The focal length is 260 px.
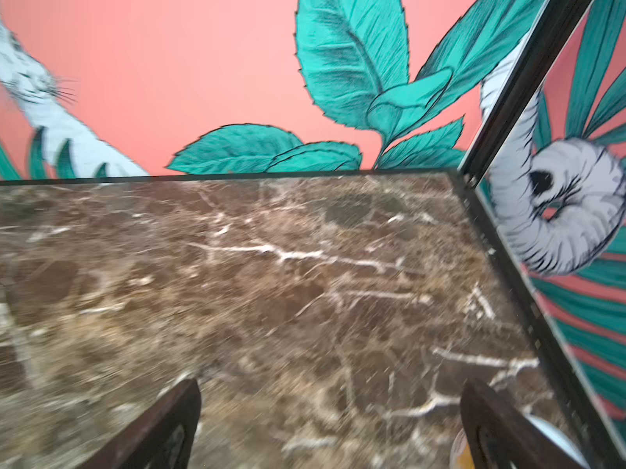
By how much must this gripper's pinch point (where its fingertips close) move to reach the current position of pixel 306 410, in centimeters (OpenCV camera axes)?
(-1.0, 10.7, 16.0)

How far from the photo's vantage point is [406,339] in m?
0.29

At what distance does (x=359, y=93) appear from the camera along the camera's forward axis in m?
0.39

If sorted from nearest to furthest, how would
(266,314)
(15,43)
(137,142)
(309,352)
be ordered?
(309,352)
(266,314)
(15,43)
(137,142)

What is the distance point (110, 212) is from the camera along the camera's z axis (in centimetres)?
40.3

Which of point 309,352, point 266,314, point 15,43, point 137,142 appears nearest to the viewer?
point 309,352

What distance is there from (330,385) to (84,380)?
0.25 m

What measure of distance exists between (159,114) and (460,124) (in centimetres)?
47.3

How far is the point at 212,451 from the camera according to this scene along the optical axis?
23.6cm

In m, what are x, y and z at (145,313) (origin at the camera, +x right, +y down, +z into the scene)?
(-0.192, 0.086, 0.313)

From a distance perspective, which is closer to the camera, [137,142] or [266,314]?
[266,314]

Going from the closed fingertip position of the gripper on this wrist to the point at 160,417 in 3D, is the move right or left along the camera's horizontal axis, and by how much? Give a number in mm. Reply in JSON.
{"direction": "left", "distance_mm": 47}

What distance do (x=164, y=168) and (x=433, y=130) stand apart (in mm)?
464

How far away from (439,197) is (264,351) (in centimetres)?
33.8

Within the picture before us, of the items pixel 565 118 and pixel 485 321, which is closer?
pixel 485 321

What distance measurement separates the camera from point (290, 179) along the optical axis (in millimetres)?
443

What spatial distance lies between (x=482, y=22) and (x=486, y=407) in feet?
1.41

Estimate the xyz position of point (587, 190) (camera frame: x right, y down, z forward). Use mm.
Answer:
(327, -49, 295)

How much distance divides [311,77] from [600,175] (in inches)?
14.58

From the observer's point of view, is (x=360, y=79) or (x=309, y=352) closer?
(x=309, y=352)

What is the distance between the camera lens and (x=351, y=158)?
1.560ft

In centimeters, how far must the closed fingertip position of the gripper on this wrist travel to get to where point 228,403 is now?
21.3

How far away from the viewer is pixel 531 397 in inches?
9.90

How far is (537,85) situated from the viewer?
35.4 cm

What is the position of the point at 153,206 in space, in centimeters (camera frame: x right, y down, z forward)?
(-23.6, -3.8, 40.8)

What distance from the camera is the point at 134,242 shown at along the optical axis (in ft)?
1.22

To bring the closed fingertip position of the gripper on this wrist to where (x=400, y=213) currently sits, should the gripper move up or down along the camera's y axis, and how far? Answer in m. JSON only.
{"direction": "up", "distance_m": 0.083}
